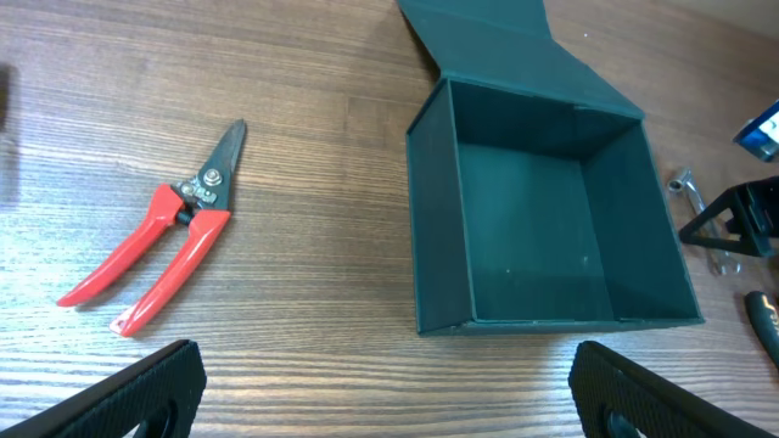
[request] Gripper pointing at the lid at (485, 37) with under 5 cm of offset from its axis?
[reply] No
[request] Give the horizontal offset in the image from the fingertips to the pliers at (190, 202). Report lengths in cm.
[reply] 13.7 cm left
[request] Find the distance between the pliers at (190, 202) and the camera. Report lengths in cm.
[reply] About 27.1 cm
